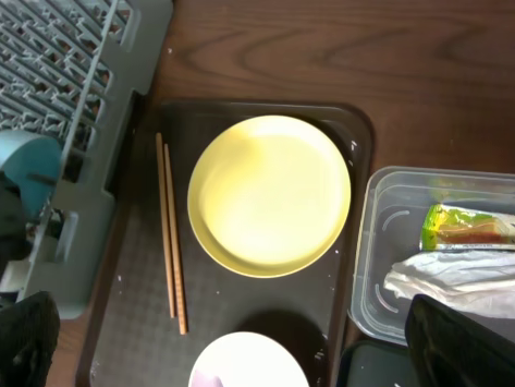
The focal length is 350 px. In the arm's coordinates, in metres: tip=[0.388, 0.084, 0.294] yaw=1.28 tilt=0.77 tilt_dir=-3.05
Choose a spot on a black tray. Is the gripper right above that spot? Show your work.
Black tray: at (290, 309)
Spot straight below the gripper: (327, 302)
Offset right in the image ≈ -0.039 m
Offset up in the image ≈ -0.006 m
Image right, in the arm's axes = (cos(yaw), sin(yaw)) = (cos(1.28), sin(1.28)) = (0.287, 0.958)
Image up, in the arm's axes = (-sin(yaw), cos(yaw)) = (-0.958, 0.287)
Move = offset right × image right + offset up × image up = -0.039 × (0.287, 0.958) + (-0.006) × (-0.958, 0.287) = (-0.005, -0.039) m
Goal = tip + move = (0.388, 0.084) + (-0.005, -0.039) = (0.383, 0.045) m
Distance to move = √((-0.005)² + (-0.039)²) = 0.039 m
Lined up (within 0.02 m)? 0.039 ≥ 0.02, so no
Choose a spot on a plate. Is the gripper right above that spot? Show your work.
Plate: at (268, 195)
Spot straight below the gripper: (327, 302)
Offset right in the image ≈ -0.059 m
Offset up in the image ≈ 0.119 m
Image right, in the arm's axes = (cos(yaw), sin(yaw)) = (cos(1.28), sin(1.28)) = (0.287, 0.958)
Image up, in the arm's axes = (-sin(yaw), cos(yaw)) = (-0.958, 0.287)
Move = offset right × image right + offset up × image up = -0.059 × (0.287, 0.958) + 0.119 × (-0.958, 0.287) = (-0.131, -0.022) m
Goal = tip + move = (0.388, 0.084) + (-0.131, -0.022) = (0.257, 0.062) m
Distance to move = √((-0.131)² + (-0.022)²) = 0.133 m
Lined up (within 0.02 m)? 0.133 ≥ 0.02, so no
